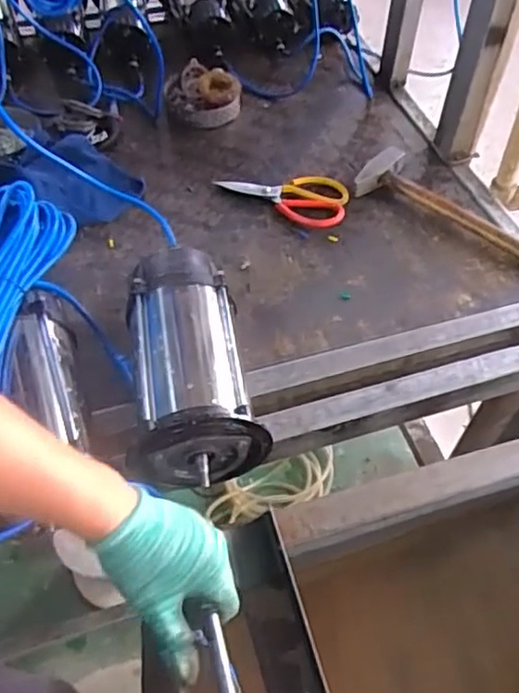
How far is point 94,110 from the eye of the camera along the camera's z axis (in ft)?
3.35

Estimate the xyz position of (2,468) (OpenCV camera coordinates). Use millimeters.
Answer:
(-177, 83, 434)

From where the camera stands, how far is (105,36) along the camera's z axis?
44.29 inches

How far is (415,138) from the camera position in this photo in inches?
41.17

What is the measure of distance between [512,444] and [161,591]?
0.44 metres

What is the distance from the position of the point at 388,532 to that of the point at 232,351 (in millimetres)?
278

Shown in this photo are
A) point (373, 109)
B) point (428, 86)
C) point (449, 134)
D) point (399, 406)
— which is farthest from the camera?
point (428, 86)

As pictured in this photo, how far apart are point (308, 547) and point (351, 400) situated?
179 mm

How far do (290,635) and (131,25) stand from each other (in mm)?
995

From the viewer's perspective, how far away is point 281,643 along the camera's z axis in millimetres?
582

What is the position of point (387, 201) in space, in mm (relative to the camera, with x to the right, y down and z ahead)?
(203, -228, 954)

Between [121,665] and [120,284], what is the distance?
0.84 meters

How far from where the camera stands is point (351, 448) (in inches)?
60.54

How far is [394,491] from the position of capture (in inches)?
26.38

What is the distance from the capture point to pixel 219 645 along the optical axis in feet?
1.58

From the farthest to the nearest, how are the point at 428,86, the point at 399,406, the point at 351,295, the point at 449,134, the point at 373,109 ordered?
the point at 428,86, the point at 373,109, the point at 449,134, the point at 351,295, the point at 399,406

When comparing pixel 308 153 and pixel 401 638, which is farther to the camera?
pixel 308 153

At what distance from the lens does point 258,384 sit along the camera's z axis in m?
0.75

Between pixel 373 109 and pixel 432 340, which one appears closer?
pixel 432 340

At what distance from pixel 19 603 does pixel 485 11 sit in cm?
142.4

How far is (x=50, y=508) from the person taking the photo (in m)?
0.45

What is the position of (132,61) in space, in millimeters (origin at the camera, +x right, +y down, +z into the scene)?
(-235, -532, 1146)

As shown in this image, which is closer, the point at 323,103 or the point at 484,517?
the point at 484,517
